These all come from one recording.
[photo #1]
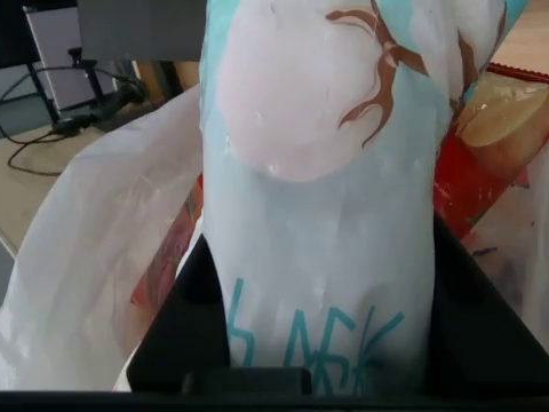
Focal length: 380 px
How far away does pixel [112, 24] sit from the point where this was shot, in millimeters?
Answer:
580 mm.
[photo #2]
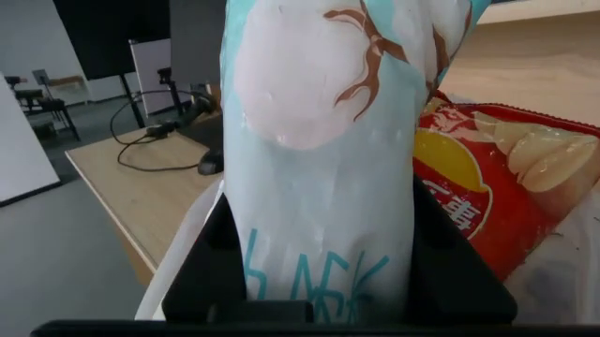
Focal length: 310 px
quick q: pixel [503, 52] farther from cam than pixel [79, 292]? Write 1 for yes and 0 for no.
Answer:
0
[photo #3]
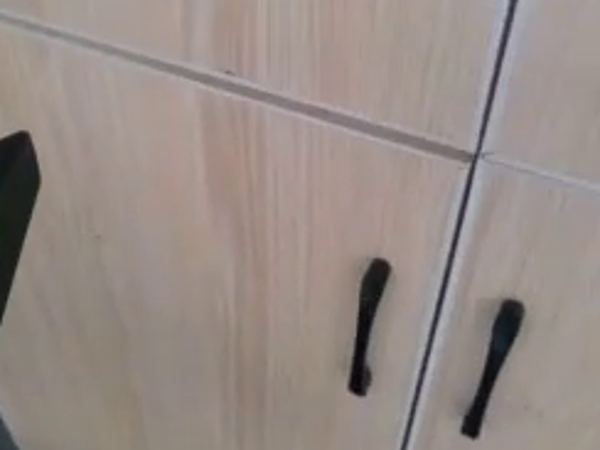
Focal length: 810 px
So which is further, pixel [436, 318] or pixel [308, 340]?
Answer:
Pixel [308, 340].
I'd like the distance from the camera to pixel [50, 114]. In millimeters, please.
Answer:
419 mm.
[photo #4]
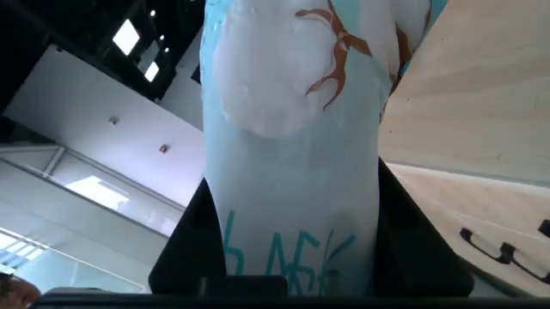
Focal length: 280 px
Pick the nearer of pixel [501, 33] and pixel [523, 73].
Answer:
Pixel [523, 73].
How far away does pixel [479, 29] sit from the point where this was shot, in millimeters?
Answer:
306 mm.
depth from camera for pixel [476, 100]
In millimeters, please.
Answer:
270 mm.
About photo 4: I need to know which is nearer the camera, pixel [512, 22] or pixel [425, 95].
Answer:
Pixel [512, 22].
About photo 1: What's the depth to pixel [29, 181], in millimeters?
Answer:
476 mm.
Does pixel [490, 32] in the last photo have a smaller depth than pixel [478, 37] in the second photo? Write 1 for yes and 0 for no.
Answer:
1
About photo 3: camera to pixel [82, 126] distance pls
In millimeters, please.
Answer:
417 mm.
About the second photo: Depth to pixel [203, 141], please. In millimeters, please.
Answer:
594 mm.
